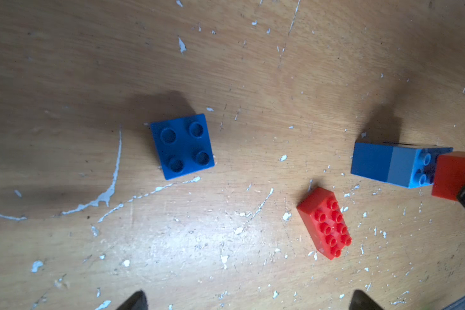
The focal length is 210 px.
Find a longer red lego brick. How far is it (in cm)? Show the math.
Position in the image: (318, 208)
Opposite edges: (311, 192), (341, 253)
Apparent span = sqrt((341 - 311)^2 + (253 - 192)^2) = 68 px
True span ≈ 6.7 cm
Depth = focal length * true span / apparent span = 210 * 6.7 / 68 = 20.7 cm
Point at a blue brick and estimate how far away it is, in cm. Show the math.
Position in the image: (180, 135)
Opposite edges: (157, 152), (209, 139)
Apparent span = sqrt((209 - 157)^2 + (152 - 139)^2) = 54 px
True span ≈ 3.2 cm
Depth = focal length * true span / apparent span = 210 * 3.2 / 54 = 12.4 cm
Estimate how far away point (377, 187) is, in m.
0.264
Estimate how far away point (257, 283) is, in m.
0.209
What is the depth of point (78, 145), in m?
0.121
